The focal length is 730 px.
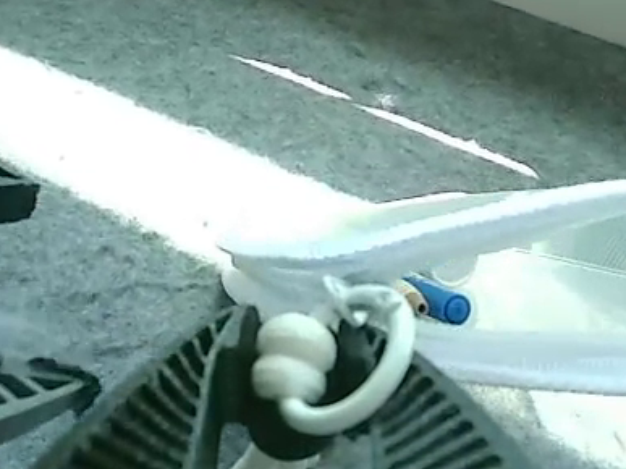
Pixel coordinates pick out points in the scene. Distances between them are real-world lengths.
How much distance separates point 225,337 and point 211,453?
21 mm

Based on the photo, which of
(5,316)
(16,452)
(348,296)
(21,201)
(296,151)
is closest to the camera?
(348,296)

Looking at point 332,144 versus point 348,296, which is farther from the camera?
point 332,144

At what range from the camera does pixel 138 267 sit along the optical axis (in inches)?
12.79

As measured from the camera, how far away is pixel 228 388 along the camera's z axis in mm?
116

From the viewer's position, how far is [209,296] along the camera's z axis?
1.047 ft

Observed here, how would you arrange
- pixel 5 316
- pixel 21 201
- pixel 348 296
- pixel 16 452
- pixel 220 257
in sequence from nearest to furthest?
1. pixel 348 296
2. pixel 21 201
3. pixel 16 452
4. pixel 5 316
5. pixel 220 257

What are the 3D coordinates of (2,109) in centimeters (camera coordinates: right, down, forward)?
(-16.0, -6.5, 38.0)

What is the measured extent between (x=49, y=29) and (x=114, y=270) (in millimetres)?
184

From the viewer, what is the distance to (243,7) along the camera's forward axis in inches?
18.34

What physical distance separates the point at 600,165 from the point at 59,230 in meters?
0.287

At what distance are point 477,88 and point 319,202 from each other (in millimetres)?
144

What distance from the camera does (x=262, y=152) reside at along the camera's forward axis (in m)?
0.381

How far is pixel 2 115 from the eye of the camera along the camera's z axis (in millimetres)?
376

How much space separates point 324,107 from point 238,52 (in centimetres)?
6.8

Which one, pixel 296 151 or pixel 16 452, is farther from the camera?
pixel 296 151

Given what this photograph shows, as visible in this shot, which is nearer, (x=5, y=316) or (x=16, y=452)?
(x=16, y=452)

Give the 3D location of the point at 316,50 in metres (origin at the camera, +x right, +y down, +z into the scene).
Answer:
(0.002, -0.114, 0.445)

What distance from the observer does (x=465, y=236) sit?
0.126 metres

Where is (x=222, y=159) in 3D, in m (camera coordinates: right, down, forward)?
(-0.047, -0.039, 0.374)

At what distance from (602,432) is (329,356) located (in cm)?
22.1

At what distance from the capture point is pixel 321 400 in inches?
4.67

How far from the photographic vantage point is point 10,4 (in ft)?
1.443
